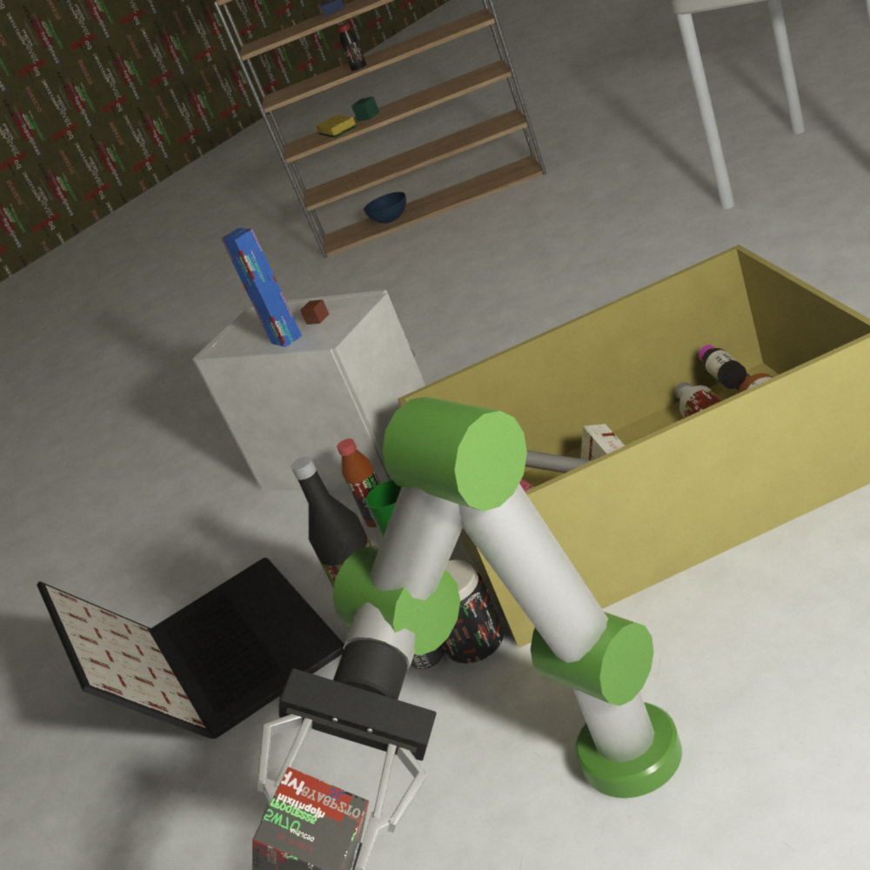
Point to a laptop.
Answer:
[197, 650]

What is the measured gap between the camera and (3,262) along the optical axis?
13.509 ft

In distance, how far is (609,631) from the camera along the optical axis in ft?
3.850

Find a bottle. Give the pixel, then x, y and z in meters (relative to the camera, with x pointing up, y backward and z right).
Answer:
[722, 366], at (0.106, -1.750, 0.446)

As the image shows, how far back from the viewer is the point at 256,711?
160.6 cm

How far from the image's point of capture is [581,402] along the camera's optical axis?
6.061ft

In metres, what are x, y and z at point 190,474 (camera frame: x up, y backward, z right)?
(-0.081, -2.302, -0.499)

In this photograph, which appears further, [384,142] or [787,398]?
[384,142]

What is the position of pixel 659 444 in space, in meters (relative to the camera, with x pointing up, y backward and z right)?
(-0.012, -1.445, 0.288)

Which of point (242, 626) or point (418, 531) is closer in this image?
point (418, 531)

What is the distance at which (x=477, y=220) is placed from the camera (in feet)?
9.669

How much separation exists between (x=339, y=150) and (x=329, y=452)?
89.47 inches

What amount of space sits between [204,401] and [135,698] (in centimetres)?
114.6

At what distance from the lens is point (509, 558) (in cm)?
107.8

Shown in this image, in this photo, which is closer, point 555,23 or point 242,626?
point 242,626

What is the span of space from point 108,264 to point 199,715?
2532 millimetres

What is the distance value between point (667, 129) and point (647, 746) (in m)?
2.146

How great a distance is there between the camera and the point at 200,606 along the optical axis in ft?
6.107

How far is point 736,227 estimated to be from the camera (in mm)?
2378
